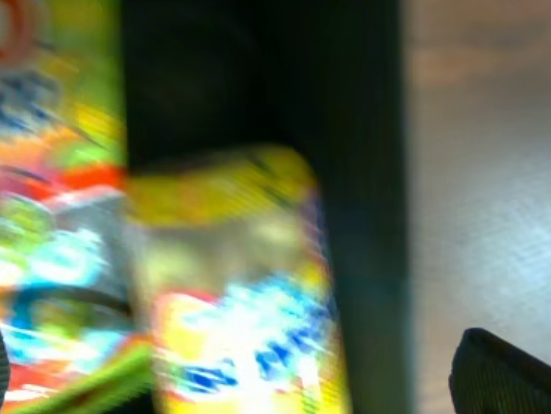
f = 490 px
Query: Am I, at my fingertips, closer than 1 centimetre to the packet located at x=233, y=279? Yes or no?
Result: no
